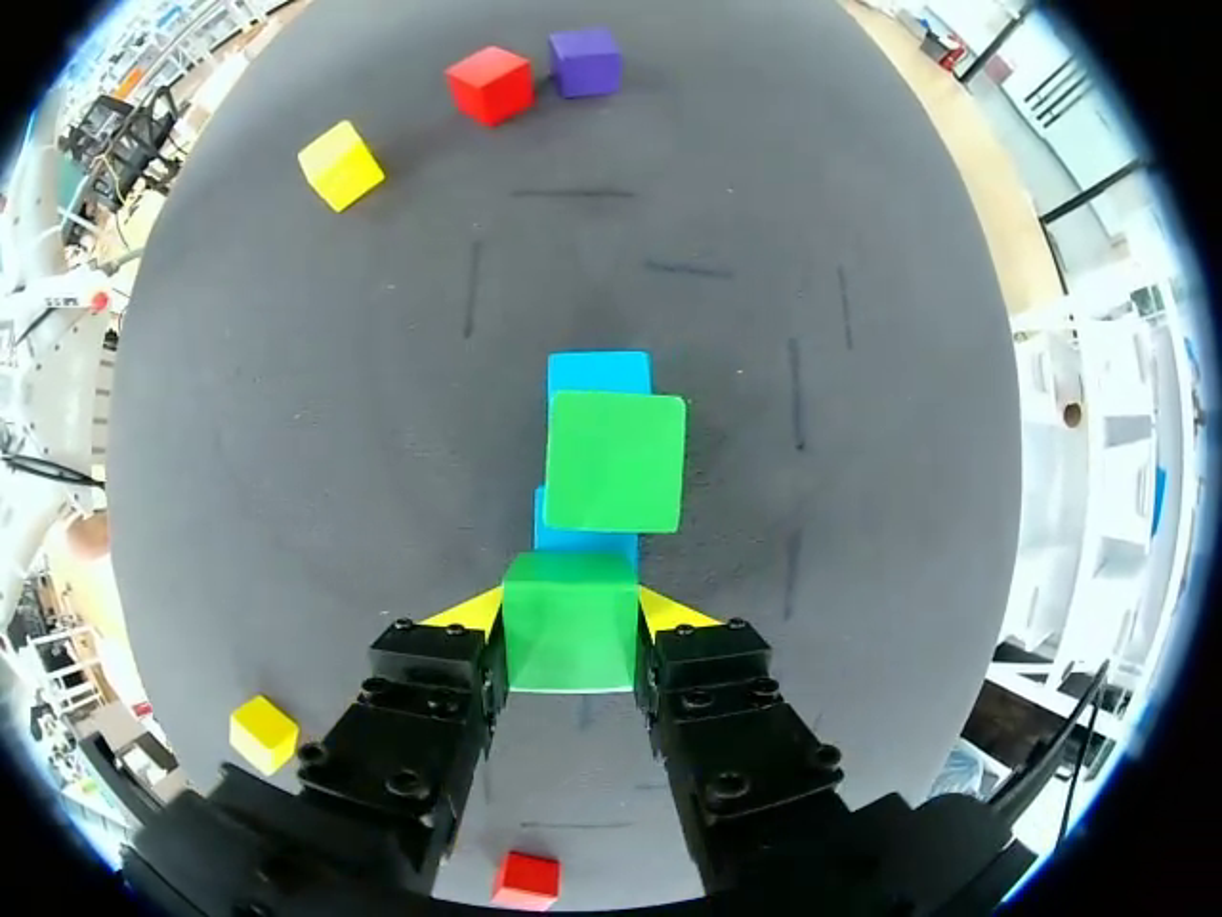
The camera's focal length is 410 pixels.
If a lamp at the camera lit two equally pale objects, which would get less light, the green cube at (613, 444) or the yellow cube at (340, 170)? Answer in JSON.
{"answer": "the yellow cube"}
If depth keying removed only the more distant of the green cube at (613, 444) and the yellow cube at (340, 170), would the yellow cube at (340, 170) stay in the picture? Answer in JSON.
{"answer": "no"}
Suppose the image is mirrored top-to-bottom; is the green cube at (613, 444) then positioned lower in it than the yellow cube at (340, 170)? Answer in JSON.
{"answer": "no"}
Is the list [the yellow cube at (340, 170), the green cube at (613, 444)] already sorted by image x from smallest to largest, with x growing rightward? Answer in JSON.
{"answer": "yes"}
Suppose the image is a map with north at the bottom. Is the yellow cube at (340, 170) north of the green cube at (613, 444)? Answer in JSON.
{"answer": "no"}
